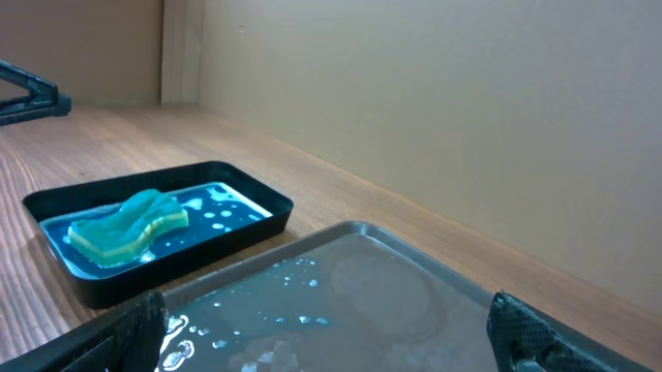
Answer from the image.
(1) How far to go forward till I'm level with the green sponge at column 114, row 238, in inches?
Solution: 8.6 in
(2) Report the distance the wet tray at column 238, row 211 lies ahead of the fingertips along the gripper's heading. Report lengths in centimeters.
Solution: 36.0 cm
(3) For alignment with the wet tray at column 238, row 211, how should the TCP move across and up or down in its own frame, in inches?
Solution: left by 5.3 in; down by 6.7 in
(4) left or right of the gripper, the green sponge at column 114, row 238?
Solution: left
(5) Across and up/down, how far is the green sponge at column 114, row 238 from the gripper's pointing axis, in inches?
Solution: left by 8.8 in; down by 4.9 in
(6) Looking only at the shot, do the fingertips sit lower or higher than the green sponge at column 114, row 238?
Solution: lower
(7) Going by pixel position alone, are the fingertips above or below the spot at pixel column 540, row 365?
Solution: above
